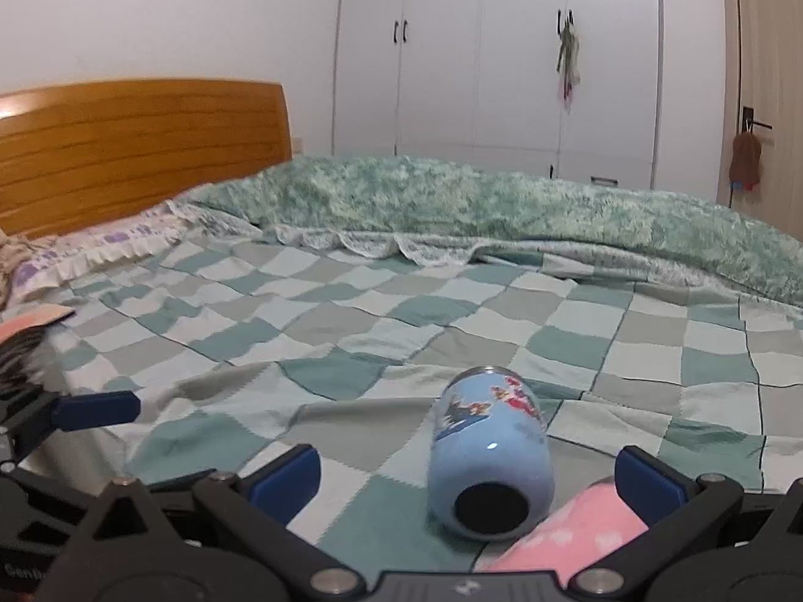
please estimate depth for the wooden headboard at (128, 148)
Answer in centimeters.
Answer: Approx. 112.7 centimeters.
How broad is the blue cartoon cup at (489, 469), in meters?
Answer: Approx. 0.072 meters.
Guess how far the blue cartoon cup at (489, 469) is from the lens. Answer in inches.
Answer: Approx. 9.8 inches.
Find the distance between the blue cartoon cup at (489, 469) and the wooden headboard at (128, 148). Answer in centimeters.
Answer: Approx. 166.5 centimeters.
